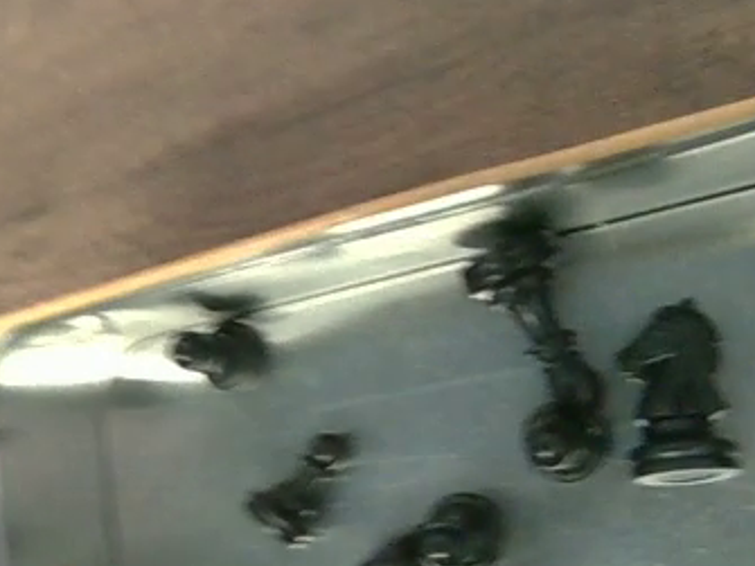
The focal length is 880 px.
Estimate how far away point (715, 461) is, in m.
0.143
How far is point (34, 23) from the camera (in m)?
0.250
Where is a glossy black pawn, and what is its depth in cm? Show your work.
Position in the image: (228, 355)
Edge pixels: (213, 331), (229, 390)
Apparent size = sqrt((229 - 213)**2 + (390 - 331)**2) = 61 px
Actual size ~ 1.4 cm
Distance from the camera = focal length * actual size / apparent size = 880 * 1.4 / 61 = 20.2 cm
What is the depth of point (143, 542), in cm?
21.0
